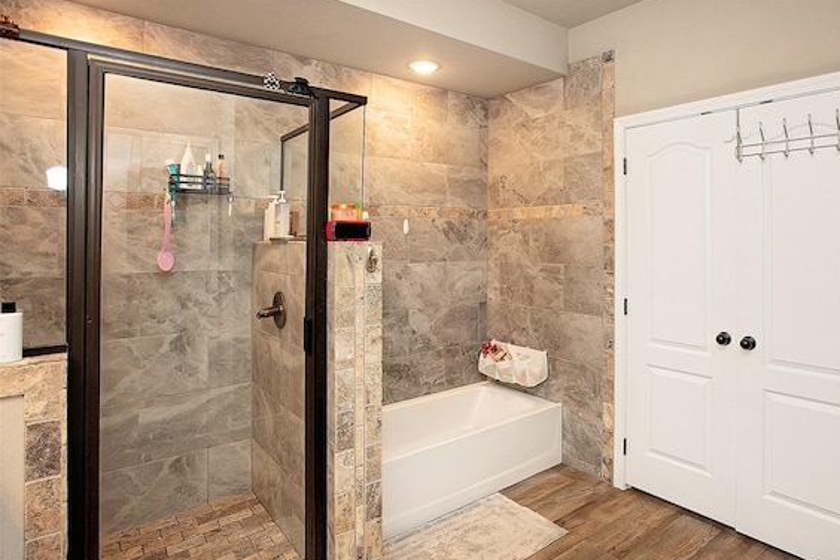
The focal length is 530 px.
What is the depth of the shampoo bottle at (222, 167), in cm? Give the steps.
Endpoints: (218, 154), (223, 184)
Physical size ≈ 13.7 cm
Size in the image = sqrt((223 - 218)^2 + (184 - 154)^2) = 30 px
Distance from the camera = focal length * physical size / size in the image = 530 * 13.7 / 30 = 242.0 cm
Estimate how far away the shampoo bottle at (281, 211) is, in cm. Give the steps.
Endpoints: (281, 190), (282, 237)
Physical size ≈ 20.1 cm
Size in the image = sqrt((282 - 281)^2 + (237 - 190)^2) = 47 px
Distance from the camera = focal length * physical size / size in the image = 530 * 20.1 / 47 = 226.7 cm
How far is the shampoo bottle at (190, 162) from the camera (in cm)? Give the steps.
Endpoints: (189, 141), (189, 188)
Physical size ≈ 20.8 cm
Size in the image = 188 - 141 = 47 px
Distance from the camera = focal length * physical size / size in the image = 530 * 20.8 / 47 = 234.6 cm
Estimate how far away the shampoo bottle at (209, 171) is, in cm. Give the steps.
Endpoints: (209, 153), (209, 190)
Physical size ≈ 16.6 cm
Size in the image = 190 - 153 = 37 px
Distance from the camera = focal length * physical size / size in the image = 530 * 16.6 / 37 = 237.8 cm
